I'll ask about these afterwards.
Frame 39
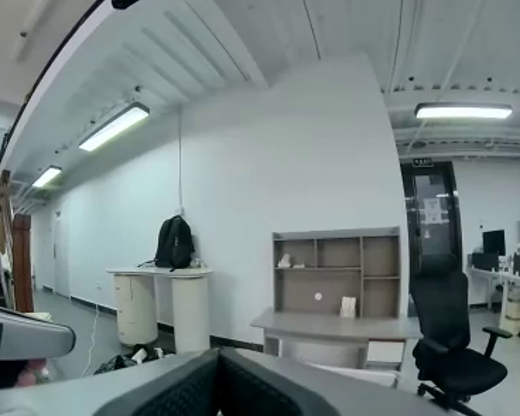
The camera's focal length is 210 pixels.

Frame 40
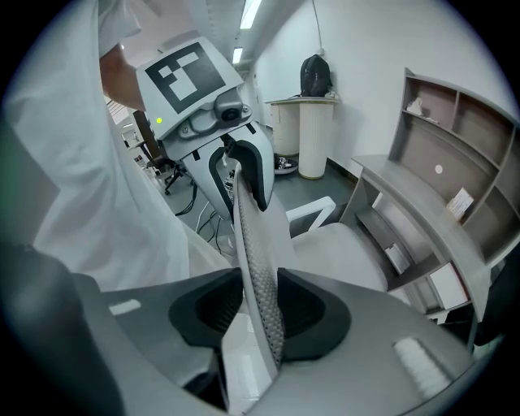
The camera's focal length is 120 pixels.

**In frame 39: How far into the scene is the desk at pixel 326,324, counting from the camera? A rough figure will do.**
121 centimetres

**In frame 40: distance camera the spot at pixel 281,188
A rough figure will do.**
116 centimetres

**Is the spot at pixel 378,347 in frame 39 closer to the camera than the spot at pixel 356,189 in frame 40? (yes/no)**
no

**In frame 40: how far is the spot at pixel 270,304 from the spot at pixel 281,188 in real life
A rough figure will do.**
113 centimetres

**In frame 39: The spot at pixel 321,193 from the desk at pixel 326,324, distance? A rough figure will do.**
94 centimetres

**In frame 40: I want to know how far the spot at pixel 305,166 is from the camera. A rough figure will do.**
115 centimetres

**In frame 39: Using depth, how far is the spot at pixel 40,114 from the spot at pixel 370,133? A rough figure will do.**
305 centimetres

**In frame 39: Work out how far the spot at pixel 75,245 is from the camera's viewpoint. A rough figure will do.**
285 centimetres

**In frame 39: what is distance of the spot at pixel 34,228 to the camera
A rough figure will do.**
393 centimetres

